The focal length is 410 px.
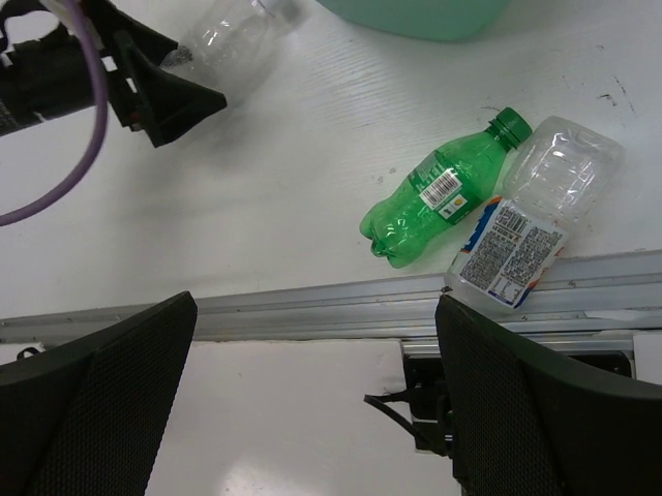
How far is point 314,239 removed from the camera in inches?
17.40

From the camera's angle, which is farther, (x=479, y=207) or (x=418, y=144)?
(x=418, y=144)

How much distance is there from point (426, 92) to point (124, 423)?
35.8 cm

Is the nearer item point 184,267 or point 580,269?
point 580,269

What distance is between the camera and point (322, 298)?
18.16 inches

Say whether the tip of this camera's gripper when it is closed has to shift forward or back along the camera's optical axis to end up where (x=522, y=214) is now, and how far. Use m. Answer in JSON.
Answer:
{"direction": "forward", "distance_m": 0.150}

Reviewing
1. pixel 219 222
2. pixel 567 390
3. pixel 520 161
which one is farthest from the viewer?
pixel 219 222

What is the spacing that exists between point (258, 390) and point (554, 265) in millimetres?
367

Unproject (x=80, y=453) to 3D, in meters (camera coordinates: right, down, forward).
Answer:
(-0.052, 0.041, 0.083)

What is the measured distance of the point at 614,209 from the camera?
1.082ft

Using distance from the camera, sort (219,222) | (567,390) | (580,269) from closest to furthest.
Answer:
(567,390) → (580,269) → (219,222)

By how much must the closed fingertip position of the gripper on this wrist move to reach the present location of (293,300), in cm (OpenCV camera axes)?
(-3.8, 3.7, 32.6)

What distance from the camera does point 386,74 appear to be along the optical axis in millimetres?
380

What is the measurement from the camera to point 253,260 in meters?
0.478

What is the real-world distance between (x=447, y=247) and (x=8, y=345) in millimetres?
768

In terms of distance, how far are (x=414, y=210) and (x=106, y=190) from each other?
0.436 m

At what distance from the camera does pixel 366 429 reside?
0.460 metres

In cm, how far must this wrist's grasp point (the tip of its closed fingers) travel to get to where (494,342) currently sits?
7.0

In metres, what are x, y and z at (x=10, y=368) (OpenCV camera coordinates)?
(-0.065, 0.023, 0.081)

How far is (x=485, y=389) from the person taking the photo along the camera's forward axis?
0.099 metres

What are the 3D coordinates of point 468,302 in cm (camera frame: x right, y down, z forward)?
(11.3, 4.0, 33.4)

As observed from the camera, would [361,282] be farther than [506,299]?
Yes

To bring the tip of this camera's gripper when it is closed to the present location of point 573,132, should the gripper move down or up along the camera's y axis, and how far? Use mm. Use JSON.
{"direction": "up", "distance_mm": 101}

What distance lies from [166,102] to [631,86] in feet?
1.264

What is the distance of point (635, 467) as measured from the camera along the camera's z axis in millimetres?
54

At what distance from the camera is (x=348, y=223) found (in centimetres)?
42.4

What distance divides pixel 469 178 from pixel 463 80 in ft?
0.334
